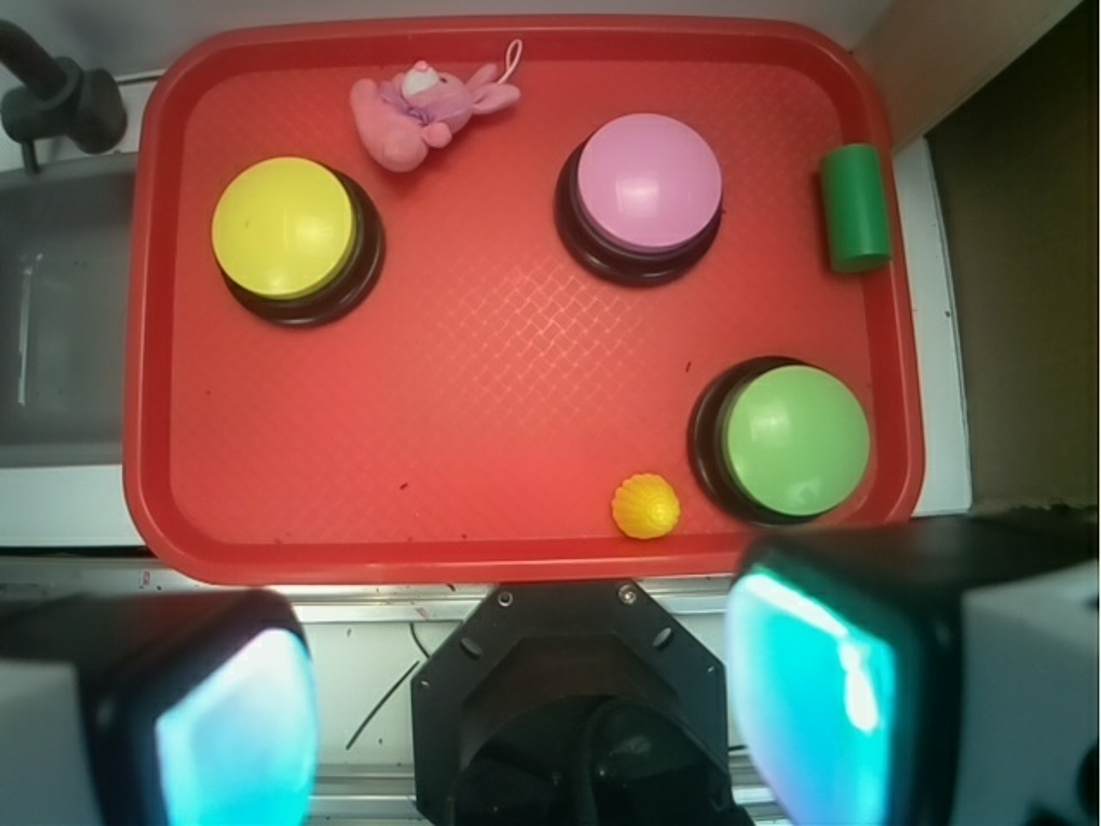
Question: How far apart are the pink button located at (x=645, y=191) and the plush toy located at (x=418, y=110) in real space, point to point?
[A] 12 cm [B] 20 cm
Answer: A

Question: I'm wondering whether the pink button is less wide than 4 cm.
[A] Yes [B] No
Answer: B

